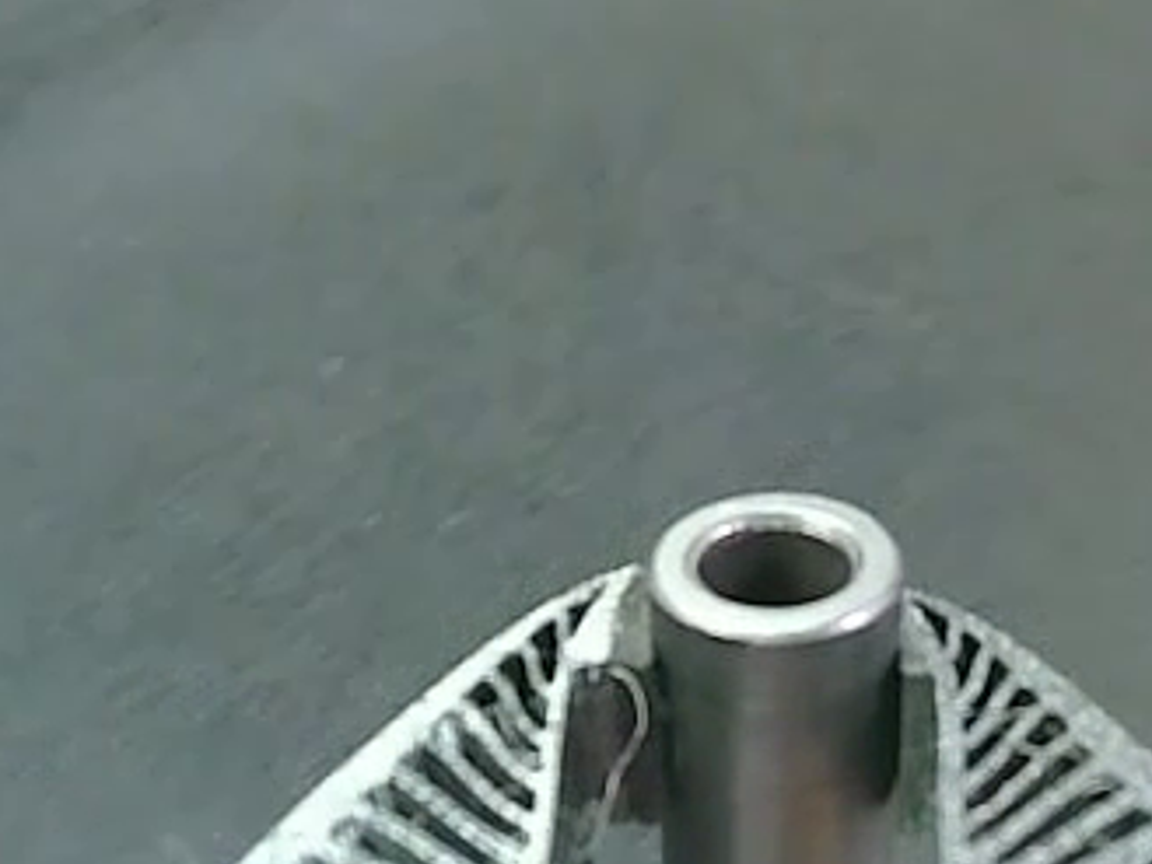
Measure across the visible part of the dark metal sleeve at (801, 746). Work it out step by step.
Physical size ≈ 2.0 cm
Endpoints: (646, 746), (898, 746)
Size in pixels = 898 - 646 = 252 px
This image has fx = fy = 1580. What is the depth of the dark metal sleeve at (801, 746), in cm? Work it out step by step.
Distance from the camera = focal length * physical size / size in pixels = 1580 * 2.0 / 252 = 12.5 cm
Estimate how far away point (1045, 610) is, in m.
0.297
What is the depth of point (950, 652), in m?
0.124
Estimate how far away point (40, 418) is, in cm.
24.8
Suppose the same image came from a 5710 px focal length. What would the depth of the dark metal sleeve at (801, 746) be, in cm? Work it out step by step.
Distance from the camera = focal length * physical size / size in pixels = 5710 * 2.0 / 252 = 45.3 cm
